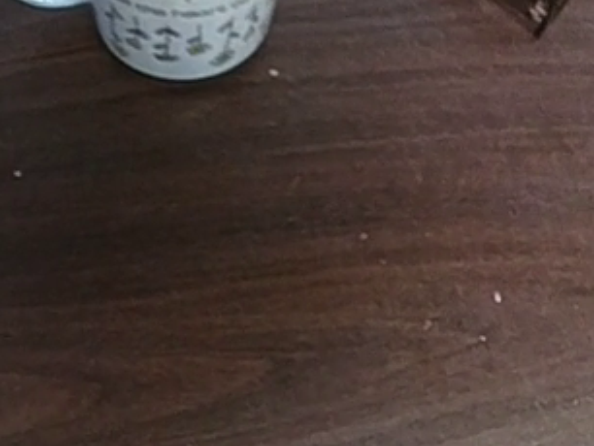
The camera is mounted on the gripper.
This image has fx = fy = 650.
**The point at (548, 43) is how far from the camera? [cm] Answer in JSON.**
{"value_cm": 35}

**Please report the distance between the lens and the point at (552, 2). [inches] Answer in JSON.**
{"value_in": 13}

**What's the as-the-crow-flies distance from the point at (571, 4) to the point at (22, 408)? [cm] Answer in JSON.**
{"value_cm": 37}

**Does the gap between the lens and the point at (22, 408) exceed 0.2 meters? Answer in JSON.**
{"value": true}

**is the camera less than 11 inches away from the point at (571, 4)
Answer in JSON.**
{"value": false}

